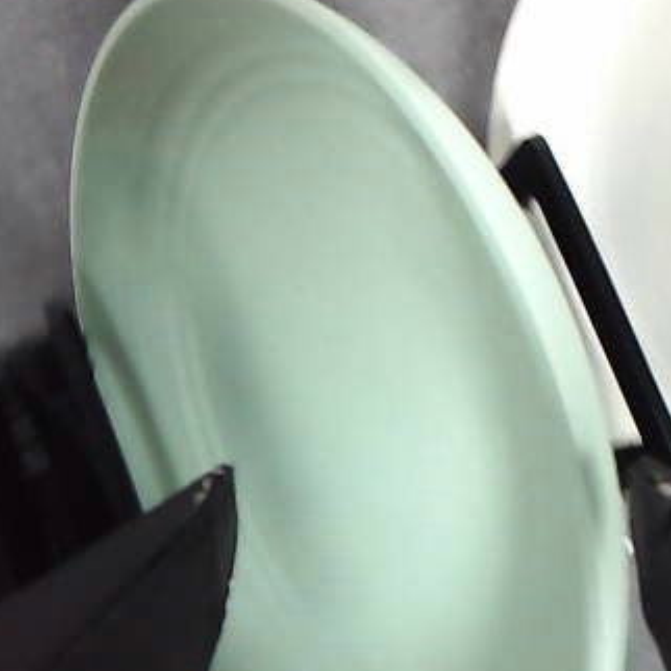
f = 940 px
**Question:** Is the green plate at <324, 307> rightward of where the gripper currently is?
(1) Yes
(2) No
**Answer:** 2

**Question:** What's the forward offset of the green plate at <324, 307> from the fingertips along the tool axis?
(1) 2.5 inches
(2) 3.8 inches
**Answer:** 2

